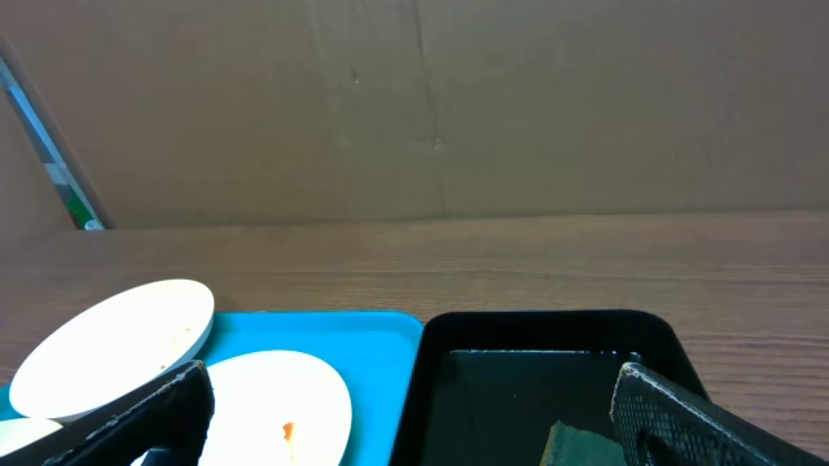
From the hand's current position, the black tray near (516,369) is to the right.
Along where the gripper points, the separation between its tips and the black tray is 19.5 centimetres.
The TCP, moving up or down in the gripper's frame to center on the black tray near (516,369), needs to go 17.5 centimetres down.
